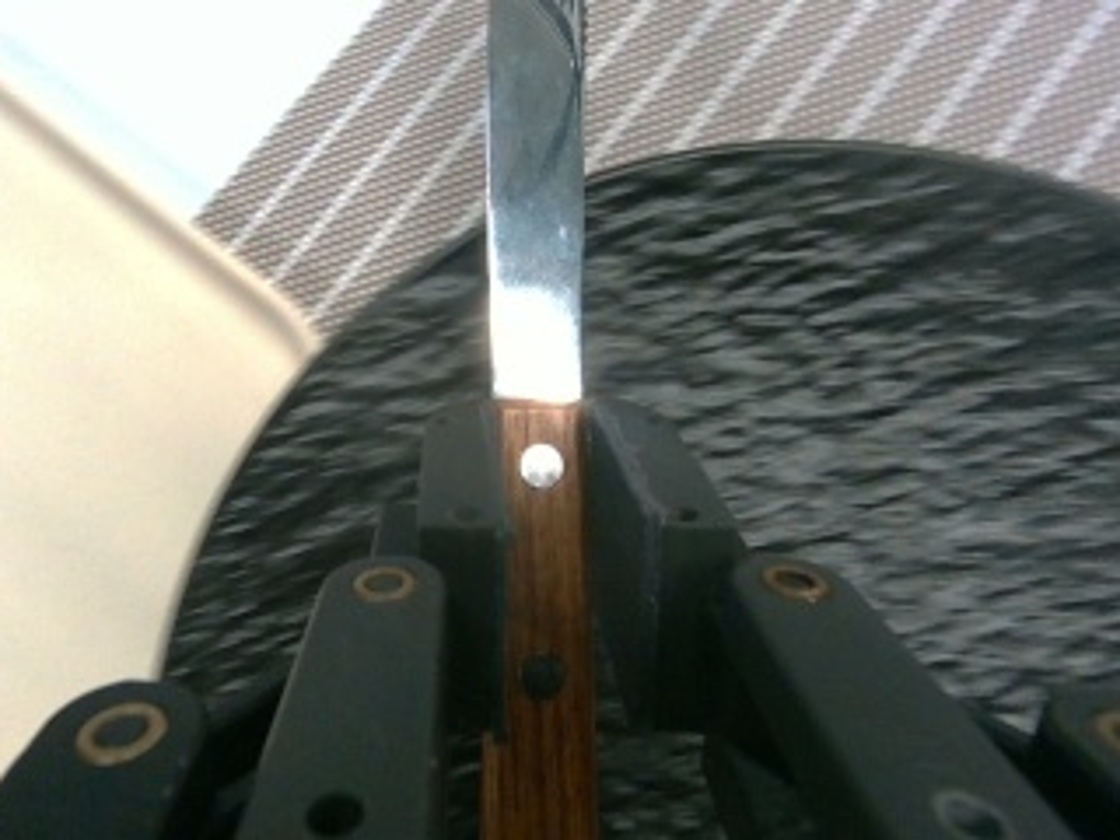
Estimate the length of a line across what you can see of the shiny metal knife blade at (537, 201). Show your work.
Physical span ≈ 1.3 cm
Endpoints: (488, 201), (582, 201)
Span in the image = 582 - 488 = 94 px
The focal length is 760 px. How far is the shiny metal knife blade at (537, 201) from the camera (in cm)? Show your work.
Distance = focal length · physical span / span in the image = 760 · 1.3 / 94 = 10.5 cm
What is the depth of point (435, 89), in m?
0.167
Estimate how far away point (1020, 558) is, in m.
0.123
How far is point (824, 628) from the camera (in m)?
0.064
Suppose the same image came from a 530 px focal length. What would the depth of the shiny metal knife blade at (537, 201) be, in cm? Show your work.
Distance = focal length · physical span / span in the image = 530 · 1.3 / 94 = 7.3 cm
